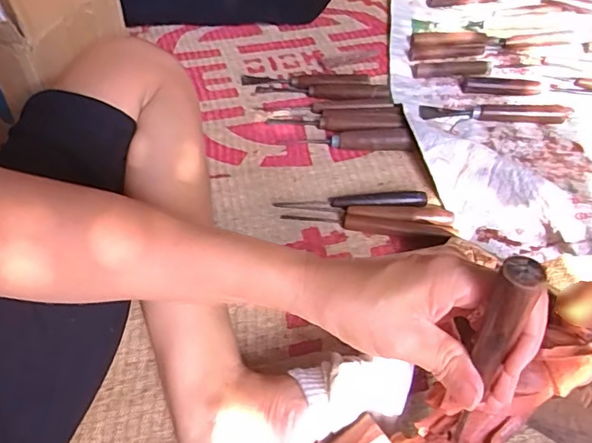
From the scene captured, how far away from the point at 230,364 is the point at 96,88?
282 mm

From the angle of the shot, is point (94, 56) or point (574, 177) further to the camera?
point (574, 177)

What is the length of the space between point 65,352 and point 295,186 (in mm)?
303

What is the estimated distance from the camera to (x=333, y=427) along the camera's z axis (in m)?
0.36

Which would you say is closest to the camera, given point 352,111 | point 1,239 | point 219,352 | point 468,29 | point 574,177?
point 1,239

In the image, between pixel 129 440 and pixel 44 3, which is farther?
pixel 44 3

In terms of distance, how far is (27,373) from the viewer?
13.50 inches

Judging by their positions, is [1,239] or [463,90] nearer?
[1,239]

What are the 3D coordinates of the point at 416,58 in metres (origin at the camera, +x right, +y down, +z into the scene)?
(0.170, -0.229, 0.719)

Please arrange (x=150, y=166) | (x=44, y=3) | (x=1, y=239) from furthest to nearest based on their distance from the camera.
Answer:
(x=44, y=3) > (x=150, y=166) > (x=1, y=239)

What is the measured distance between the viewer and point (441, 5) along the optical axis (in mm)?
816

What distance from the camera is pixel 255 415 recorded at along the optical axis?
0.36m

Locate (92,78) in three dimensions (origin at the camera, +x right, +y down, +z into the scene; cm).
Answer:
(-19.2, -13.5, 48.2)

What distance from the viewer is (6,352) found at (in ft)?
1.12

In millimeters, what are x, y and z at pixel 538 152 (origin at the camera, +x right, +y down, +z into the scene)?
(289, -82, 607)

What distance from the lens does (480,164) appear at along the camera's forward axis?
54.2 centimetres

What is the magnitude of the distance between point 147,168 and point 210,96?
27.4cm

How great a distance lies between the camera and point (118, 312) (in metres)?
0.41

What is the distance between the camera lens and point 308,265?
11.34 inches

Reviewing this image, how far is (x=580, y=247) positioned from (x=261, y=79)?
44.6cm

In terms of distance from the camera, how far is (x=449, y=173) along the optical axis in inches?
22.18

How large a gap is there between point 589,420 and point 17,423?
409mm

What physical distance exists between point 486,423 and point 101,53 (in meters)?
0.47
